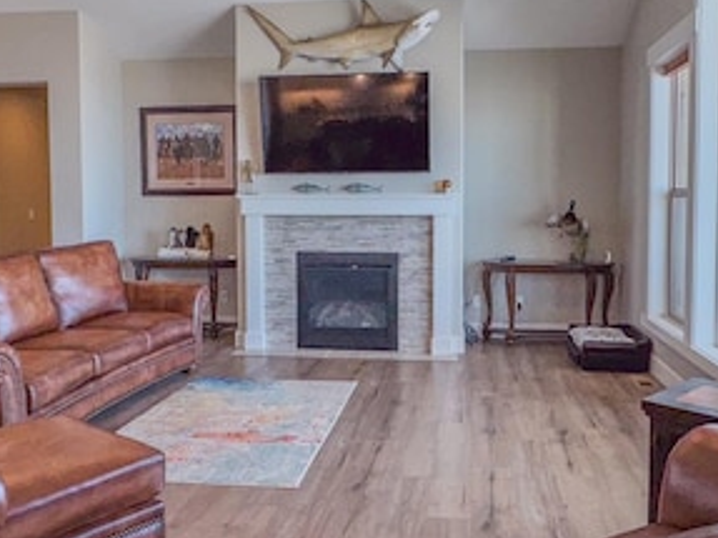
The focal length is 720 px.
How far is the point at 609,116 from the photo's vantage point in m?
5.96

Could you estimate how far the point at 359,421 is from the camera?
3.90 meters

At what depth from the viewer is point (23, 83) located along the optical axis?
6.01 m

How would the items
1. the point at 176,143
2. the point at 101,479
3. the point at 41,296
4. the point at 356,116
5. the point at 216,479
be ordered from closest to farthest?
the point at 101,479, the point at 216,479, the point at 41,296, the point at 356,116, the point at 176,143

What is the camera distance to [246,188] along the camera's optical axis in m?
5.80

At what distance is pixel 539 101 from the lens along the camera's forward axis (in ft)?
19.8

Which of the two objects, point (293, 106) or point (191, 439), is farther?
point (293, 106)

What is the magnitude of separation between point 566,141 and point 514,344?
178 cm

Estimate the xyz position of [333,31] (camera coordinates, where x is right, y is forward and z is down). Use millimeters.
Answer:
(-187, 5460, -1828)

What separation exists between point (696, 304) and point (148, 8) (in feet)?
15.1

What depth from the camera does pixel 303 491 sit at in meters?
2.98

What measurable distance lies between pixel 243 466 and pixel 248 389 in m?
1.30

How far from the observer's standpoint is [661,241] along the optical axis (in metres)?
5.09

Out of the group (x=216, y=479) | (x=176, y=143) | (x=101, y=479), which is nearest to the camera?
(x=101, y=479)

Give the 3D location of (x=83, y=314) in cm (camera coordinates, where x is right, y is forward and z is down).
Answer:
(-167, 450, 27)

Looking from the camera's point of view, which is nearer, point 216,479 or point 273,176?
point 216,479

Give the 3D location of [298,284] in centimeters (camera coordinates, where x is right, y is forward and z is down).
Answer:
(-46, 565, 11)

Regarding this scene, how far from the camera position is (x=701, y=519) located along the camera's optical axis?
5.18ft

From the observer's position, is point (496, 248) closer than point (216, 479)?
No

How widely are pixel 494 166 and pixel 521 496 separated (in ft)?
12.3

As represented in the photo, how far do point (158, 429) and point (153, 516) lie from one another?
162cm

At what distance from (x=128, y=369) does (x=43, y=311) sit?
0.65 m

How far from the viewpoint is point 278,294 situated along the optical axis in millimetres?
5696
